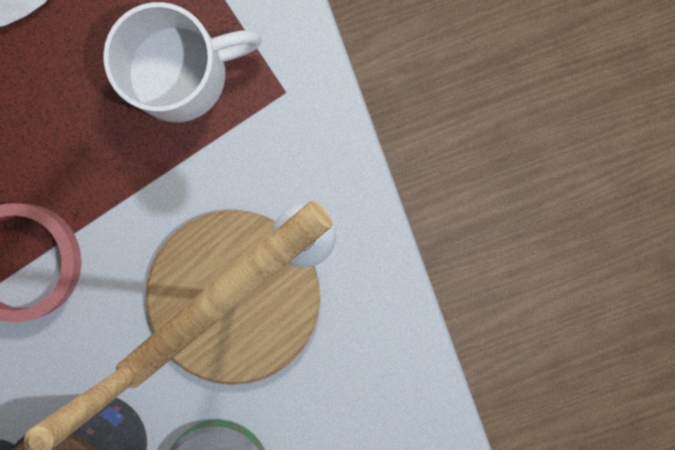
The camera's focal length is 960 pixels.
**The spot at pixel (673, 301) and the mug seen at (170, 60): distance? A rough figure will do.**
About 921 millimeters, straight-line.

**The spot at pixel (219, 362) and the spot at pixel (501, 173): distance? A rough figure will do.**
About 741 millimeters, straight-line.

**The spot at pixel (52, 81) and the spot at pixel (540, 254): distance? A rough figure will do.**
About 834 millimeters, straight-line.

**The spot at pixel (605, 16) and the spot at pixel (260, 271): distance? A rough figure will do.**
About 1178 millimeters, straight-line.

**Check which of the mug seen at (170, 60) and the spot at pixel (540, 254) is farther from the camera.**
My answer is the spot at pixel (540, 254).

